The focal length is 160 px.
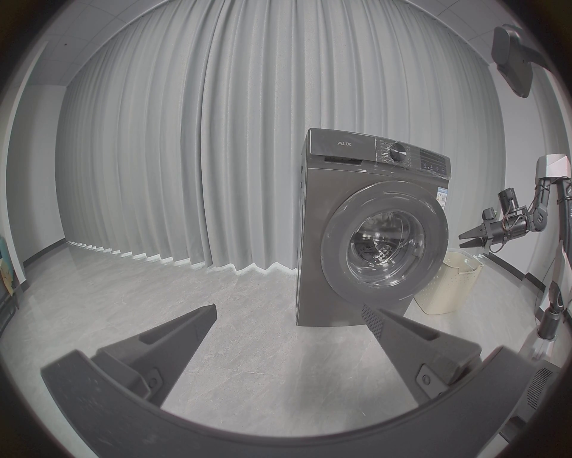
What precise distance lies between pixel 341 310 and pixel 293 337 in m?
0.259

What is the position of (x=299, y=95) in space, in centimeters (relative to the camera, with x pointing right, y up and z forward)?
(9.2, 83.5, 78.3)

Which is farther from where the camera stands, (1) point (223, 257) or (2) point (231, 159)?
(1) point (223, 257)

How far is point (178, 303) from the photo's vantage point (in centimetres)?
76.4

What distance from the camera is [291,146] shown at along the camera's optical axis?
0.885 metres

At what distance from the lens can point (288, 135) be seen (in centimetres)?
86.8

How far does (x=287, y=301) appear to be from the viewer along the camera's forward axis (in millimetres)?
873

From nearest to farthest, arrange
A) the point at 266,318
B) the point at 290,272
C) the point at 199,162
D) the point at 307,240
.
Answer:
the point at 307,240 → the point at 266,318 → the point at 199,162 → the point at 290,272

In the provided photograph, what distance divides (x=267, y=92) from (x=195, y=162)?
2.103ft

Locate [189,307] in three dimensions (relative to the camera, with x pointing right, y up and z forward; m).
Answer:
(-0.557, -0.459, 0.753)

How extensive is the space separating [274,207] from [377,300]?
0.820m

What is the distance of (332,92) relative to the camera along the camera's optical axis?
78.2 centimetres

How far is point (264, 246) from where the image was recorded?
110.0 centimetres

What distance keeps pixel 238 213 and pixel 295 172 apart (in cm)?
46.0

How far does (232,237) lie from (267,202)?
1.144ft

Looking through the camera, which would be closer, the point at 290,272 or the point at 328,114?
the point at 328,114

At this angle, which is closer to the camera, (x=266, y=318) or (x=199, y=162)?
(x=266, y=318)

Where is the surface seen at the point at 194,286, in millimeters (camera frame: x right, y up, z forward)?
(-622, -394, 933)

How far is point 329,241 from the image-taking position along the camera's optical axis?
49.3 cm

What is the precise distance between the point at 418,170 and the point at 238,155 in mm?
953

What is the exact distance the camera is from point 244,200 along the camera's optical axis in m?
1.028

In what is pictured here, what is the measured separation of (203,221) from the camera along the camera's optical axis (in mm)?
1008

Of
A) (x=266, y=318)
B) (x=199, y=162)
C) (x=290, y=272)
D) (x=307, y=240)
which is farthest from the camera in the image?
(x=290, y=272)
